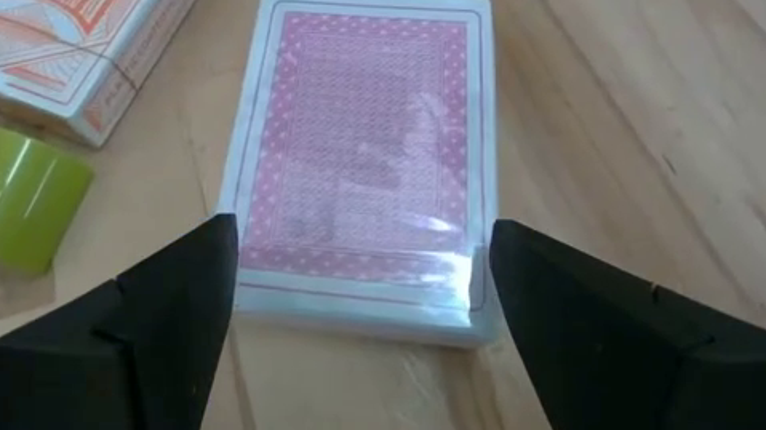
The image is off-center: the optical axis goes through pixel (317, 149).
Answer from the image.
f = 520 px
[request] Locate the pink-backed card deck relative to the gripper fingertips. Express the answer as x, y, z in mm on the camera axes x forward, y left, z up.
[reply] (15, 0, 11)
